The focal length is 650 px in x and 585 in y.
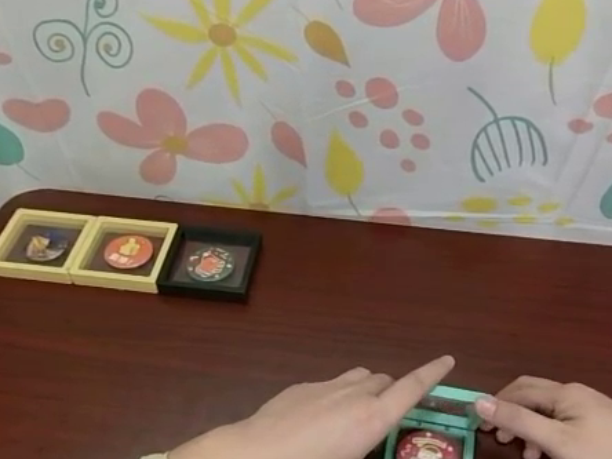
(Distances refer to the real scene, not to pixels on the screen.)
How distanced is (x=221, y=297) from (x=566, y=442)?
0.35 meters

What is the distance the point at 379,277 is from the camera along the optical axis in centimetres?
68.5

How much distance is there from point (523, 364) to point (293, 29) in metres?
0.38

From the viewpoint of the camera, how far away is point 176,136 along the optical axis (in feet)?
2.19

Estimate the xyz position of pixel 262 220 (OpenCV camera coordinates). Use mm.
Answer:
(-49, -11, 749)

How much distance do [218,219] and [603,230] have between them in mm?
410

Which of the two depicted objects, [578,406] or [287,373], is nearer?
[578,406]

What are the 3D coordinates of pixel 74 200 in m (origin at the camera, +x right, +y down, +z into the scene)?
(-0.261, -0.035, 0.745)

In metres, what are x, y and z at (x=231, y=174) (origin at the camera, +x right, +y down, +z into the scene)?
(-0.078, -0.063, 0.696)

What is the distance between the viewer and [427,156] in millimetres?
637

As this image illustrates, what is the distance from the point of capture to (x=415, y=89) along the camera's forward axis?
0.58m

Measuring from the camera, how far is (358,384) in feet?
1.56

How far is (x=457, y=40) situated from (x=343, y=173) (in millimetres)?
192

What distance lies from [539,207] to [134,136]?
1.368ft

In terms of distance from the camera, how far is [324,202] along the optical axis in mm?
711

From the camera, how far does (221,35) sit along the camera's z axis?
555 millimetres

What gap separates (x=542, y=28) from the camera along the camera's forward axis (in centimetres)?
51.4

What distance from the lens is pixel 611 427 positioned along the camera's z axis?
1.418 ft

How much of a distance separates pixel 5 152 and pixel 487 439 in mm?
590
